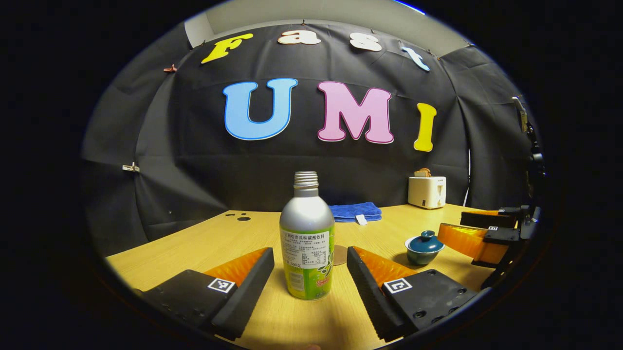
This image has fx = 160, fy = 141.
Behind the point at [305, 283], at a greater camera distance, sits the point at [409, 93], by 18 inches.
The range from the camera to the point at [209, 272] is 3 inches.
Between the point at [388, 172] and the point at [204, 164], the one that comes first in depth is the point at [204, 164].
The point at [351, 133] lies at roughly 24 inches from the camera.
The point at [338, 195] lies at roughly 26 inches from the camera.
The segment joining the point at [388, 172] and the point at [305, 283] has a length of 26 inches.
